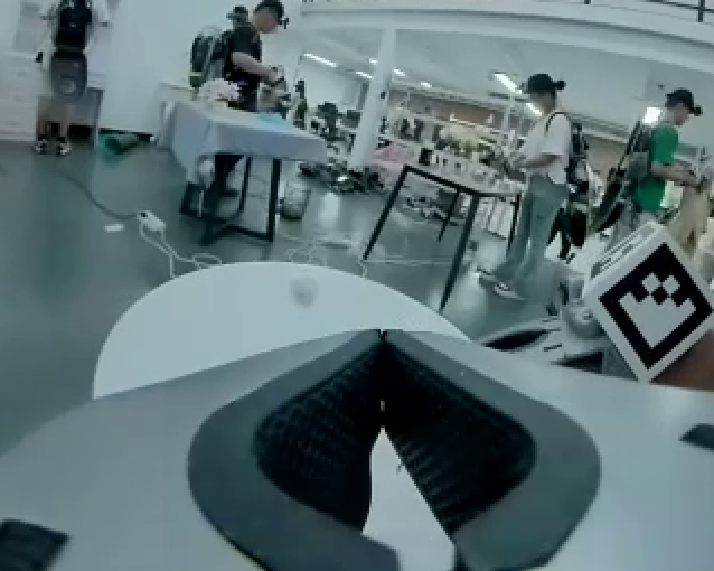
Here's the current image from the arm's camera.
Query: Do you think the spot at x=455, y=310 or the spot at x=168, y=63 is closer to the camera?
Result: spot at x=455, y=310
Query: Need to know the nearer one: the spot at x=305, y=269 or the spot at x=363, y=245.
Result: spot at x=305, y=269
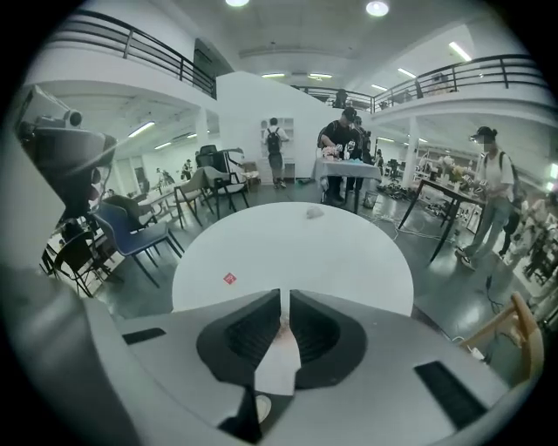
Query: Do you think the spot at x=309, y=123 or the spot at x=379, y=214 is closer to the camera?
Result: spot at x=379, y=214
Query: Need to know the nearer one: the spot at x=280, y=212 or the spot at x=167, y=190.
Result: spot at x=280, y=212
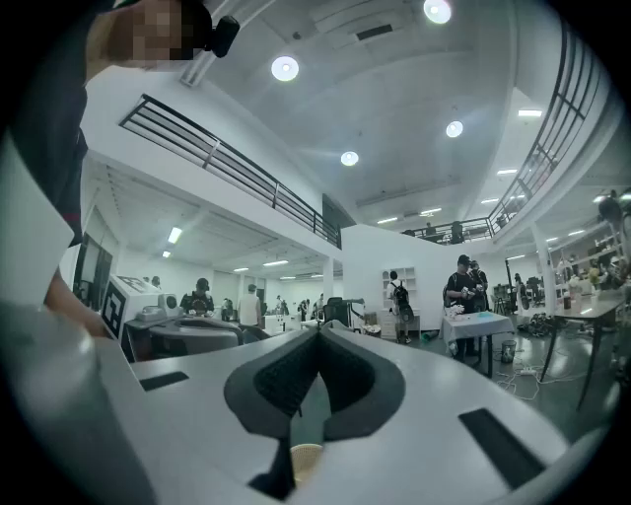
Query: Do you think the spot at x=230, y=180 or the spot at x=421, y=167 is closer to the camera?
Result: spot at x=230, y=180
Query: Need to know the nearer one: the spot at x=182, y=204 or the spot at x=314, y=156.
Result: spot at x=182, y=204
